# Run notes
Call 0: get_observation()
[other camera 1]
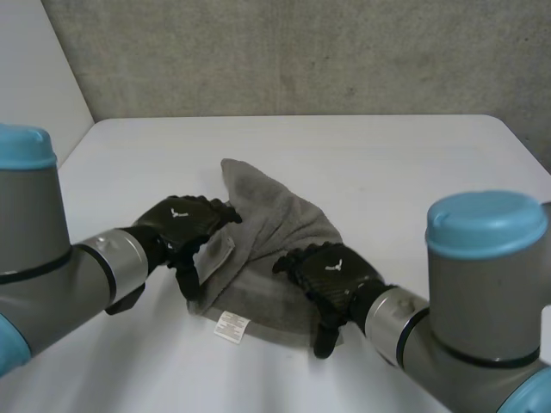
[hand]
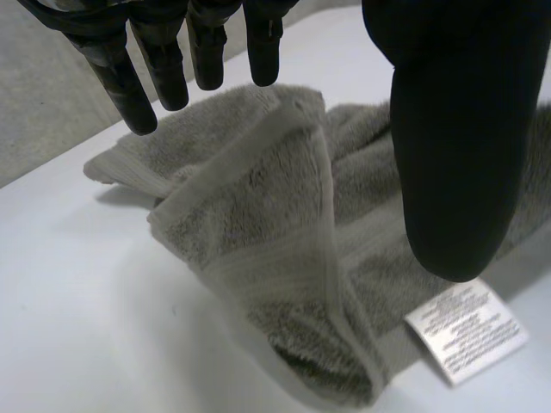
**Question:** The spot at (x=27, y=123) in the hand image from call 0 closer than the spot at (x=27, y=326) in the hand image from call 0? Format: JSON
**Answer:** {"value": false}

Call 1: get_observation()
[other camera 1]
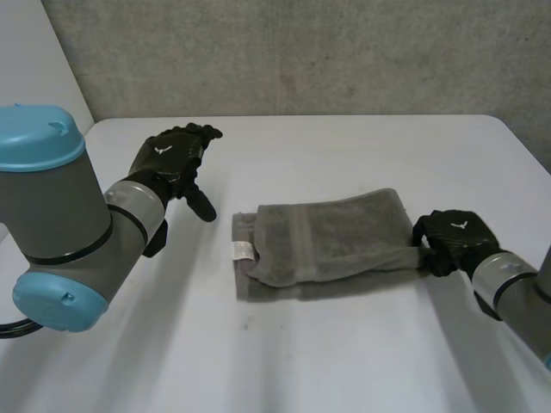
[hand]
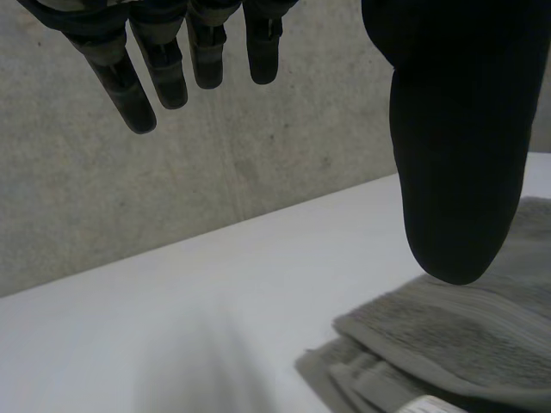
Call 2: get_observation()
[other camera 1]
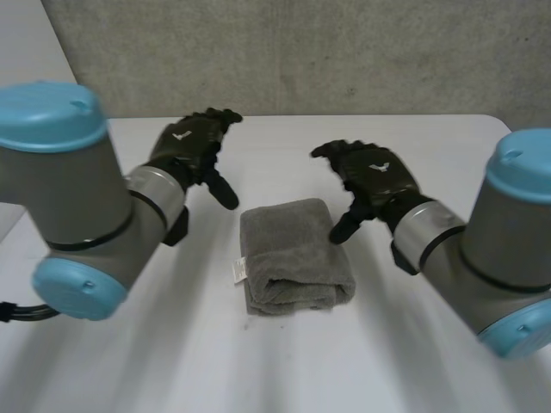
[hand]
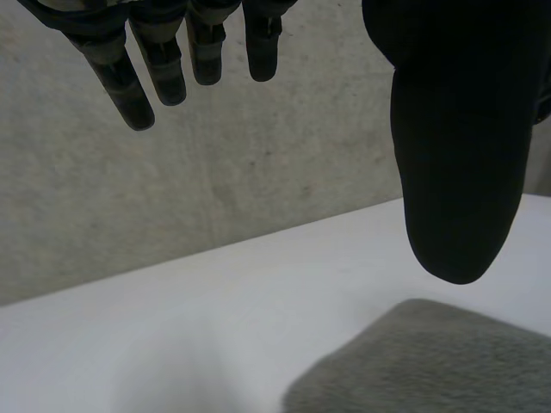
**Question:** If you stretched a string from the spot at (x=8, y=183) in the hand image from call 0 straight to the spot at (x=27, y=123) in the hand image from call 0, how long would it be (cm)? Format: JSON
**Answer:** {"value_cm": 10.9}

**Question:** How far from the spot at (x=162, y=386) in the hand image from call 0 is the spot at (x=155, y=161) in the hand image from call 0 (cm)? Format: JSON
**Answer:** {"value_cm": 25.5}

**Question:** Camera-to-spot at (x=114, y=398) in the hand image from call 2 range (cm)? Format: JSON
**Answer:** {"value_cm": 31.6}

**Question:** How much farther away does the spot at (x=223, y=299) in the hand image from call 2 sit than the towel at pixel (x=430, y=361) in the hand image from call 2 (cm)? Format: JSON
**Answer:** {"value_cm": 17.7}

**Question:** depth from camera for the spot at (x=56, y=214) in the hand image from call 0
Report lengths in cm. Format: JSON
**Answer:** {"value_cm": 43.3}

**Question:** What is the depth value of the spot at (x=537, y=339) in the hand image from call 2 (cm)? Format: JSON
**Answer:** {"value_cm": 29.7}

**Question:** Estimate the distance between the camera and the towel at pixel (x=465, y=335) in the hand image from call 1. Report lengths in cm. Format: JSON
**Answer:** {"value_cm": 27.1}

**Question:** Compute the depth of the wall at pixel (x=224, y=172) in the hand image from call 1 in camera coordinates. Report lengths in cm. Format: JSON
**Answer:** {"value_cm": 66.7}

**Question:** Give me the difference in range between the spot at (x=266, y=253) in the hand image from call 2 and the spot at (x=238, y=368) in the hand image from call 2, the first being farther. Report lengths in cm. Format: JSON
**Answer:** {"value_cm": 28.6}

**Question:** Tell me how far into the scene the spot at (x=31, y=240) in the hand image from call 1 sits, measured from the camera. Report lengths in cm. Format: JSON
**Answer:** {"value_cm": 56.8}

